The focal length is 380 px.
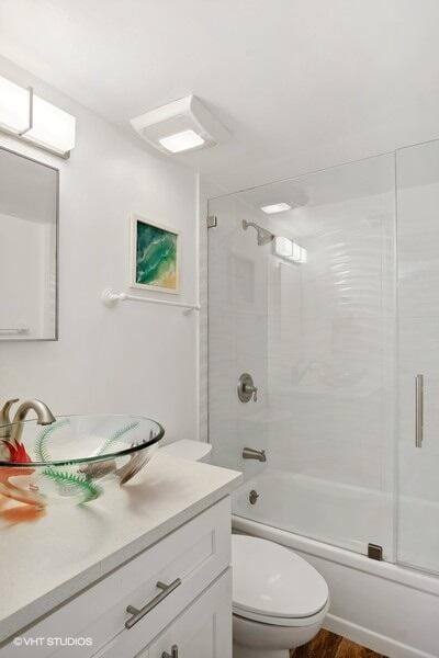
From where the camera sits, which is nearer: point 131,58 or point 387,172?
point 131,58

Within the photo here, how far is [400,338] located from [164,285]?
120 cm

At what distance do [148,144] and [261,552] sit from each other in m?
1.85

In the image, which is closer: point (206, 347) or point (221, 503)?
point (221, 503)

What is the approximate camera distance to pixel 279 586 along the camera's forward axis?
1.38 m

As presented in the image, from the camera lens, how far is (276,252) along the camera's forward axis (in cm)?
224

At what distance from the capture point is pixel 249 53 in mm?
1230

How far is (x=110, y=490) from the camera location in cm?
95

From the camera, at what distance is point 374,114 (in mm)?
1560

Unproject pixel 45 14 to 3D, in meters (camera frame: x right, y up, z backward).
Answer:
(-0.49, 0.89, -1.08)

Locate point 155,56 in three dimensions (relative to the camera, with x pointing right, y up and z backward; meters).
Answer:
(-0.21, 0.88, -1.24)

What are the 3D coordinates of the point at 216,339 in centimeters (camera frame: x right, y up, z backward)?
(-2, -6, -220)

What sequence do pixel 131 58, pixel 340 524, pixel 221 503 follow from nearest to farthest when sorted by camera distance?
pixel 221 503 < pixel 131 58 < pixel 340 524

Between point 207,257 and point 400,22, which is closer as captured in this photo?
point 400,22

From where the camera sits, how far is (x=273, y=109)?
153 centimetres

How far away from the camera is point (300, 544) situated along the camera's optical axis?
1831 mm

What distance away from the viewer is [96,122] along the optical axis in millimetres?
1537

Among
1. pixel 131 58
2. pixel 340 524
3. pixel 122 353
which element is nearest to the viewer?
pixel 131 58

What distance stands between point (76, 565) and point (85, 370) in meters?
0.89

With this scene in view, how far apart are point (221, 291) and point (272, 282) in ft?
1.02

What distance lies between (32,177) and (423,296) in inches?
71.2

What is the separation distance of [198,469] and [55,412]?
60 cm

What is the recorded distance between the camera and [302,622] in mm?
1232
